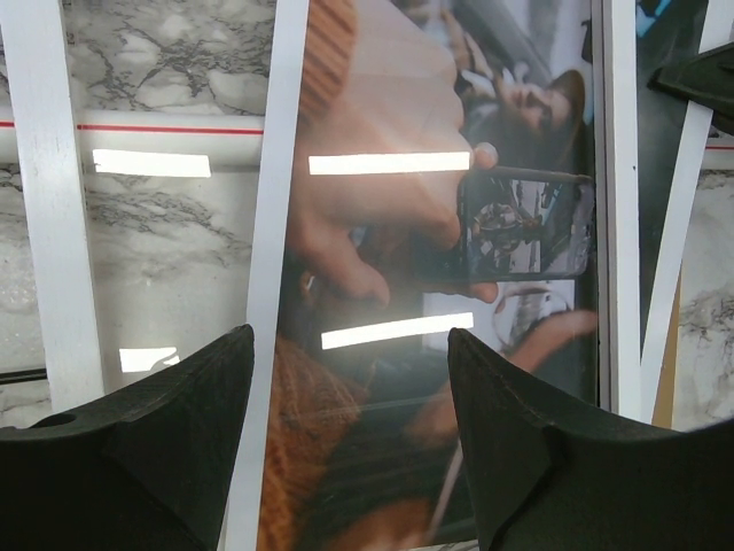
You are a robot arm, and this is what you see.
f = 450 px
* **farther from camera (the surface at [365, 351] vs the surface at [484, 393]):** The surface at [365, 351]
* **closer to viewer the surface at [609, 382] vs the surface at [37, 330]:** The surface at [37, 330]
* **distant one of the surface at [622, 57], the surface at [231, 522]:** The surface at [622, 57]
* **the surface at [484, 393] / the surface at [37, 330] distance:** 21.9 cm
* **direct distance the surface at [609, 382]–the surface at [365, 351]:** 17.6 cm
* **the surface at [362, 348] distance to camera:** 25.4 cm
